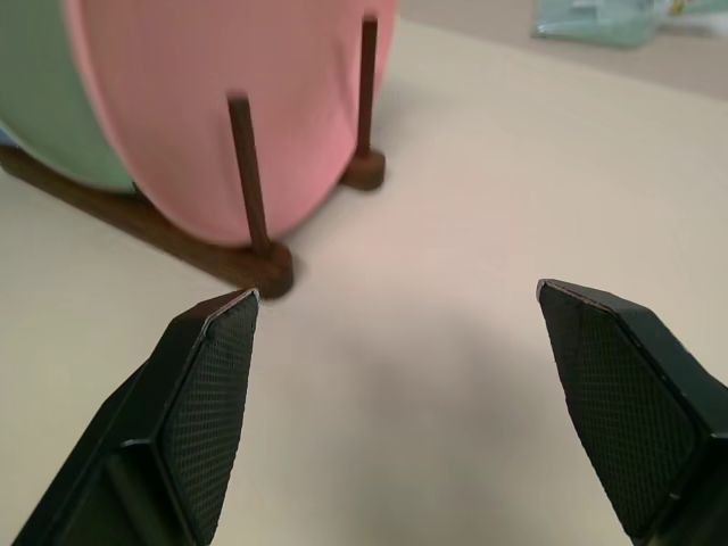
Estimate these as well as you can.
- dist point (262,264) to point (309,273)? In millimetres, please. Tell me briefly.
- That's roughly 32 millimeters.
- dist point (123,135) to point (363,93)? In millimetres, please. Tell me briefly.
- About 141 millimeters, straight-line.
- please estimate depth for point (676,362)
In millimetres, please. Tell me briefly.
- It's about 65 millimeters away.
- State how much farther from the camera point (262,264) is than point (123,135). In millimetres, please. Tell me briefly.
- Point (262,264) is farther by 75 millimeters.
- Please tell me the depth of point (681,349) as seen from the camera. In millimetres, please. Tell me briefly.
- Looks like 67 millimeters.
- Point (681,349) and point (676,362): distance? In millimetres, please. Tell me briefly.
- Just about 3 millimeters.
